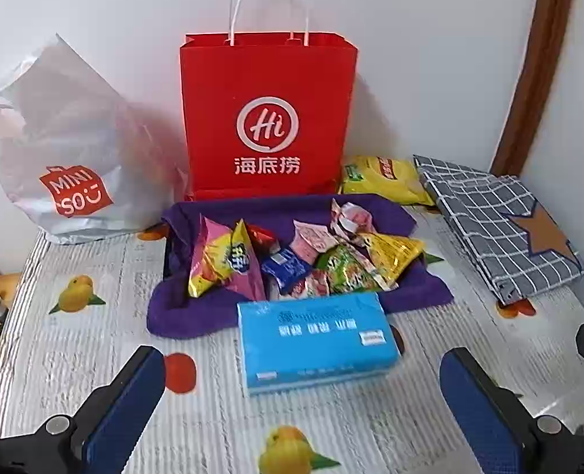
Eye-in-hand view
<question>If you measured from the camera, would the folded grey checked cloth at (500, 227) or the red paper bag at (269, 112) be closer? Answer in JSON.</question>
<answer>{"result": "red paper bag"}</answer>
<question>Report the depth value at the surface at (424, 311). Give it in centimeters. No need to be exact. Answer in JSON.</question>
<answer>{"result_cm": 44}</answer>
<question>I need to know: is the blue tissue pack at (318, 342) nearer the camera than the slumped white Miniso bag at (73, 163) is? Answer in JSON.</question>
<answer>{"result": true}</answer>
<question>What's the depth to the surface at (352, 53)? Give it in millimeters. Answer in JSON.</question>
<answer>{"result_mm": 409}</answer>
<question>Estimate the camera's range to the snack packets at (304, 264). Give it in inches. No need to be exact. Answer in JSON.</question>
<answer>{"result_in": 17}</answer>
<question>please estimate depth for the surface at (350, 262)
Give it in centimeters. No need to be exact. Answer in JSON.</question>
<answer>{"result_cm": 42}</answer>
